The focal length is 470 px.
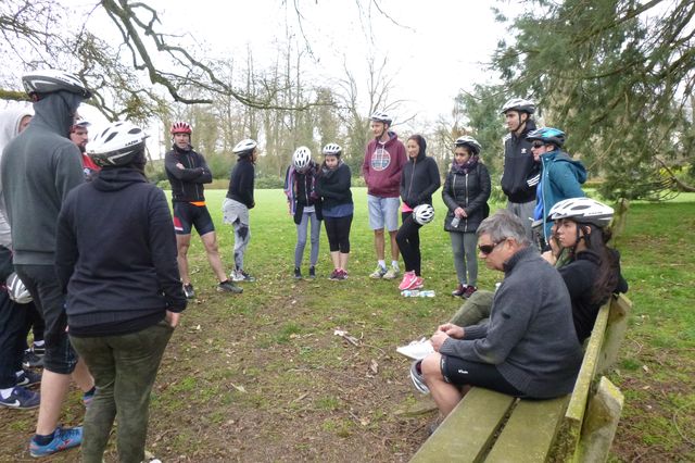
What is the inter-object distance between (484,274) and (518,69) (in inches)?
157

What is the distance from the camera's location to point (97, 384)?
2551 millimetres

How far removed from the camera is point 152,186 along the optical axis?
8.32 feet

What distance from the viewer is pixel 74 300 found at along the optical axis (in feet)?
7.97

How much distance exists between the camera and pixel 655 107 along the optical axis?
8.52 m

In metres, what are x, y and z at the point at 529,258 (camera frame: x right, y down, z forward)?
(0.99, 0.14, 2.53)

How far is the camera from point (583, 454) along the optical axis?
1821 millimetres

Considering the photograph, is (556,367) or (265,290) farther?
(265,290)

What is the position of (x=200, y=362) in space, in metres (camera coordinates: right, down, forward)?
(-1.35, 1.20, 4.29)

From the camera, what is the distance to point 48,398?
290cm

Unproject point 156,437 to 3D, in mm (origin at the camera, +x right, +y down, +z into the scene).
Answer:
(-1289, 1392, 3160)

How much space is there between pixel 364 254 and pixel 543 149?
15.7 feet

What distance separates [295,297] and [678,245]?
7984 mm

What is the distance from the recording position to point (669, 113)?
28.4ft

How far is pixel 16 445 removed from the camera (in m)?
3.11

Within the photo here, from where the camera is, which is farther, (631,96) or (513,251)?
(631,96)

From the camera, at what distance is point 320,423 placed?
329 cm

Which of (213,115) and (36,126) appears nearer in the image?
(36,126)

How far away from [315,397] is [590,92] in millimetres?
7872

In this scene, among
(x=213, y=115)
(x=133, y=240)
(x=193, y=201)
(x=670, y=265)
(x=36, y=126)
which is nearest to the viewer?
(x=133, y=240)

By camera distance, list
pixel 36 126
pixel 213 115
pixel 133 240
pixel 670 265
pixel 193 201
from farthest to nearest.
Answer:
pixel 213 115 > pixel 670 265 > pixel 193 201 > pixel 36 126 > pixel 133 240

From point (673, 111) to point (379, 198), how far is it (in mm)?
6267

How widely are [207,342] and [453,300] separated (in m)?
2.97
